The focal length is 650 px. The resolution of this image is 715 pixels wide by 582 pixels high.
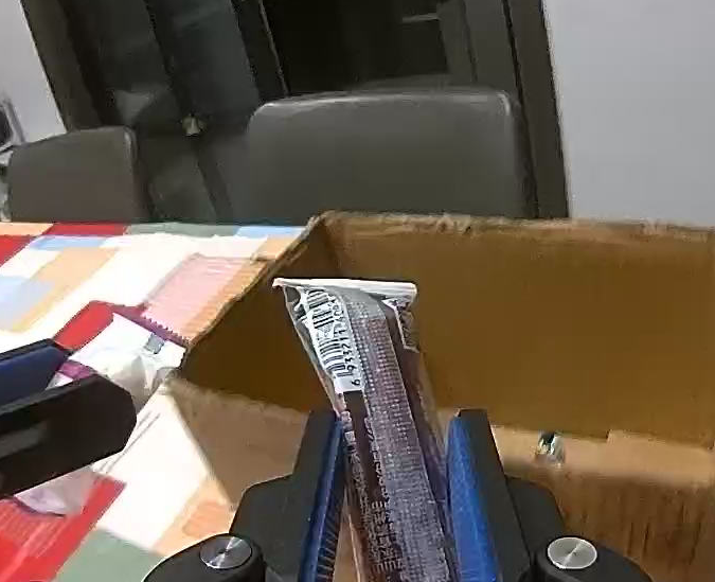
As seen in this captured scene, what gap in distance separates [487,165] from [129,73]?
1594 millimetres

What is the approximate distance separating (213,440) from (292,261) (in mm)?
112

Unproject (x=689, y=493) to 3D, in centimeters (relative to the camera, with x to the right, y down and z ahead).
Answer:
(9.4, 5.9, 16.4)

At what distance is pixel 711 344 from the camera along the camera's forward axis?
0.954 feet

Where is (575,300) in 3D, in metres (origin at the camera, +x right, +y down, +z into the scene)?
(0.109, 0.006, 0.316)

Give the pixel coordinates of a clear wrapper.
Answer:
(386,455)

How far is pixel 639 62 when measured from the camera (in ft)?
3.712

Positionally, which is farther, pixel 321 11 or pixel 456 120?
pixel 321 11

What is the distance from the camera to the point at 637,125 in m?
1.211

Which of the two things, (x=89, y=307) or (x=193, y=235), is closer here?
(x=89, y=307)

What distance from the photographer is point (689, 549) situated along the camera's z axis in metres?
0.176

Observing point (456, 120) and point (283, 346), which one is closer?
point (283, 346)

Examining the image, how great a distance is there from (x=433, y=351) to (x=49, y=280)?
0.590 m

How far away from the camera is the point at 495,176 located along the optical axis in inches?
25.03

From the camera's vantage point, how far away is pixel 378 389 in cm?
12.2

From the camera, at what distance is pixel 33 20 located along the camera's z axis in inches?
69.39

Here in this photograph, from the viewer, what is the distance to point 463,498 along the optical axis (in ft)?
0.316

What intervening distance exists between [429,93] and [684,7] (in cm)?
70.4
